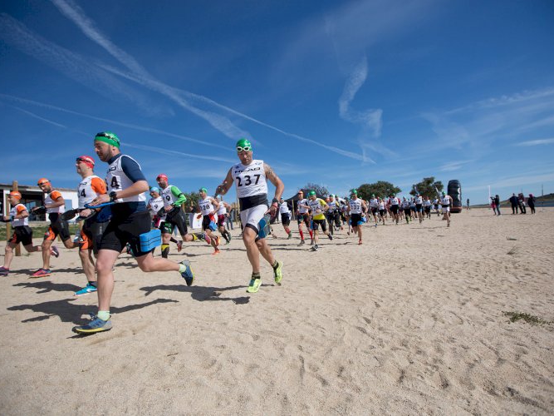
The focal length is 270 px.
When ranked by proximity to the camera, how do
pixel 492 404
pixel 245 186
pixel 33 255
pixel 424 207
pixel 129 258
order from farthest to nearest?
1. pixel 424 207
2. pixel 33 255
3. pixel 129 258
4. pixel 245 186
5. pixel 492 404

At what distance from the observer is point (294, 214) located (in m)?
37.5

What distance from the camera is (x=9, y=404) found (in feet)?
7.19

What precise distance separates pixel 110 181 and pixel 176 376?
252 centimetres

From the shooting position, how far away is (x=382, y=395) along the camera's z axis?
2.06 metres

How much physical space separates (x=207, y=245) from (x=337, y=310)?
11.2 meters

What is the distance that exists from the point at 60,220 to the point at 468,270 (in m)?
9.45

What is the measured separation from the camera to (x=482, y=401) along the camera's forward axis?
194 centimetres

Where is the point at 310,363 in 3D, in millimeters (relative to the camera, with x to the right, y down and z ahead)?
(312, 1443, 2539)

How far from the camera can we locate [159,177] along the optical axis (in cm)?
826

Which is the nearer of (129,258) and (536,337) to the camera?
(536,337)

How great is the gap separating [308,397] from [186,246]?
12442 millimetres

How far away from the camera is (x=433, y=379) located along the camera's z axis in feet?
7.26

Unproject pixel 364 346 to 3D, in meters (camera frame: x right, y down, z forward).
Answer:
(0.90, 1.43, 2.80)

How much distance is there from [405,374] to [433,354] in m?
0.50

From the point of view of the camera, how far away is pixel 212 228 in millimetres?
10219

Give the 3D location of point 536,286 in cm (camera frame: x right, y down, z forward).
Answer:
(436, 132, 440)

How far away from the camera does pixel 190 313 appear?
397cm

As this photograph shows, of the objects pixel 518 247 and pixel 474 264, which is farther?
pixel 518 247

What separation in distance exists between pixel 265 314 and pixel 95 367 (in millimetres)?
1916

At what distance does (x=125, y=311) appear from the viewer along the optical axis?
4166 millimetres

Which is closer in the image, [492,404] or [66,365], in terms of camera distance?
[492,404]

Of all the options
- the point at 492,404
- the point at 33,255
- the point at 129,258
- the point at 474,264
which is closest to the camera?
the point at 492,404
